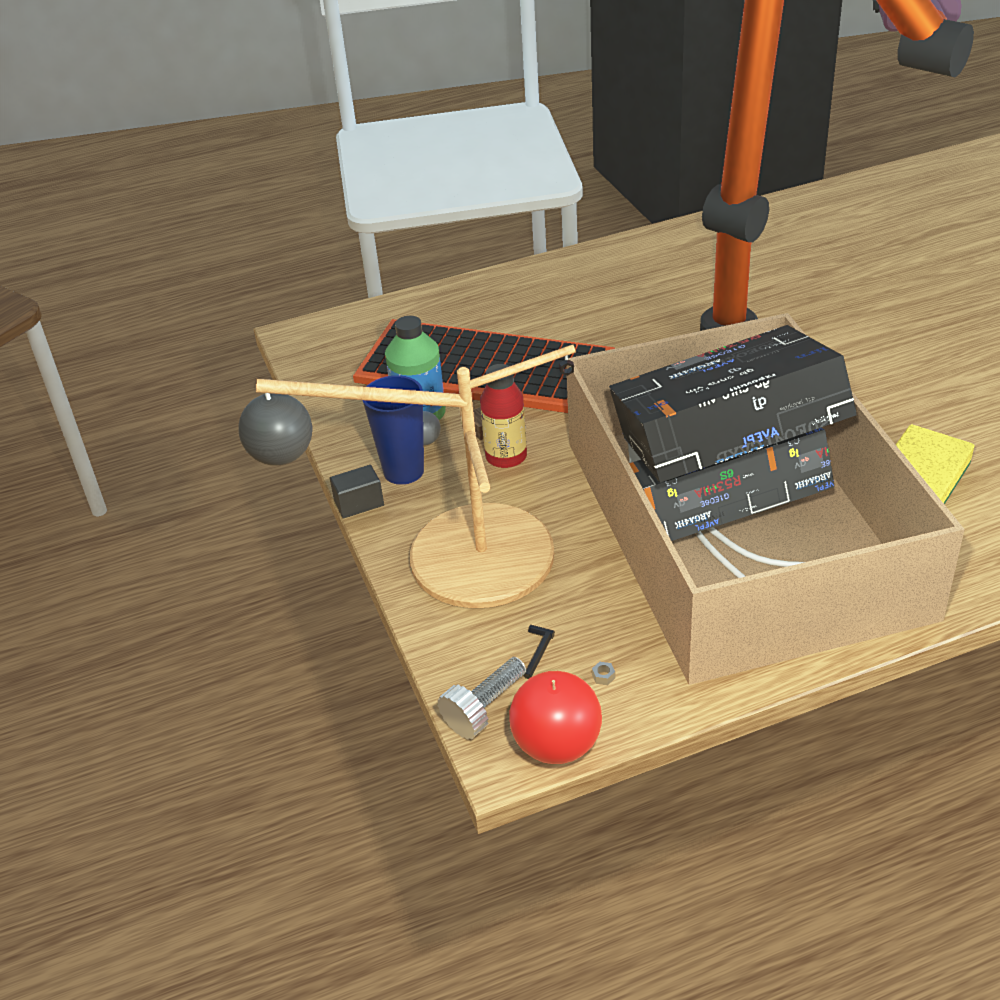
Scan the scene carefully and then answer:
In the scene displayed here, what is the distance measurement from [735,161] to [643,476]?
16.00 inches

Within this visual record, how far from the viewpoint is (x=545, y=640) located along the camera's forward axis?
1241 mm

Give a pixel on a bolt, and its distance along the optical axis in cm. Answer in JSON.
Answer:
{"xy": [472, 704], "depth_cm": 114.1}

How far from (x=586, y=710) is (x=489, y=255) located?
2.148 m

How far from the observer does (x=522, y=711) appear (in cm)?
110.5

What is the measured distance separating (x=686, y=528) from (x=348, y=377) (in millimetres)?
524

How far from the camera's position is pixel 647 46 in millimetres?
2901

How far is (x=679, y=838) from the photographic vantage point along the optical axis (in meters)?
1.836

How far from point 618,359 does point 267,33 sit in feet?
8.790

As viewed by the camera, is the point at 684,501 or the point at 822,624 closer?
the point at 822,624

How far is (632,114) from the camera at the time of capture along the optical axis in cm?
308.2

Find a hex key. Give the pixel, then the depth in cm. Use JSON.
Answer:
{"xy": [539, 649], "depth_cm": 123.2}

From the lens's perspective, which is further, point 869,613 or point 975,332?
point 975,332

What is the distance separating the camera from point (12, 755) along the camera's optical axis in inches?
80.01

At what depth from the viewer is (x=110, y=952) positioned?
176.0 centimetres

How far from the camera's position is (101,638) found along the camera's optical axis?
2.214 m

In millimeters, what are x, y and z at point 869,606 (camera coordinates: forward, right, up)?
(1192, 343, -99)

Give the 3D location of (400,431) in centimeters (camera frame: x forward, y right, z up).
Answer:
(138.7, -10.8, 7.4)

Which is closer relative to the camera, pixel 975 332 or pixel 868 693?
pixel 975 332
